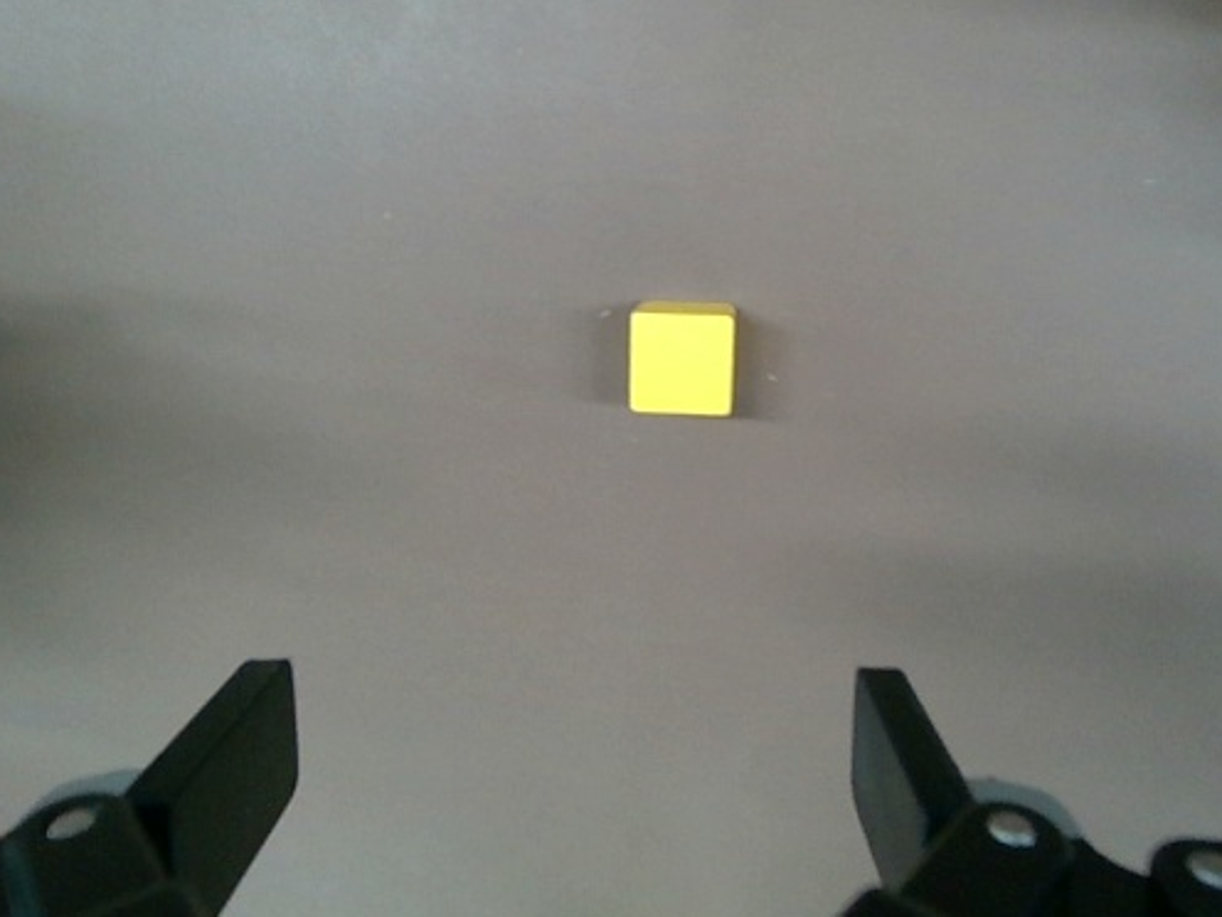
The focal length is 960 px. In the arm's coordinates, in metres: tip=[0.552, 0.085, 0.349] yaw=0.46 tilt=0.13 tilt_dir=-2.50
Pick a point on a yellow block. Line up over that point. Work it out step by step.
Yellow block: at (681, 341)
Spot straight below the gripper: (704, 370)
Offset right in the picture ≈ -0.012 m
Offset up in the picture ≈ 0.015 m
Picture right, in the arm's axes = (cos(yaw), sin(yaw)) = (cos(0.46), sin(0.46)) = (0.896, 0.444)
Picture up, in the arm's axes = (-sin(yaw), cos(yaw)) = (-0.444, 0.896)
Move = offset right * picture right + offset up * picture up = -0.012 * (0.896, 0.444) + 0.015 * (-0.444, 0.896) = (-0.017, 0.008) m
New position = tip + move = (0.552, 0.085) + (-0.017, 0.008) = (0.535, 0.093) m
Length of the move = sqrt((-0.017)^2 + 0.008^2) = 0.019 m
Lined up to begin with (within 0.02 m)? 0.019 < 0.02, so yes
